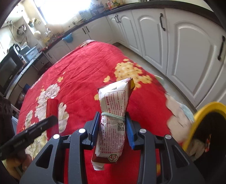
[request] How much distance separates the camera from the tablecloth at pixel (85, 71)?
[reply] 26.4 cm
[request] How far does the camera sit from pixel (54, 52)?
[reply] 117.4 cm
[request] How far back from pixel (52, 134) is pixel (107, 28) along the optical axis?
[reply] 110.3 cm
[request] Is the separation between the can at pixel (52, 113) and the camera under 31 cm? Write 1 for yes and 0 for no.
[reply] 1
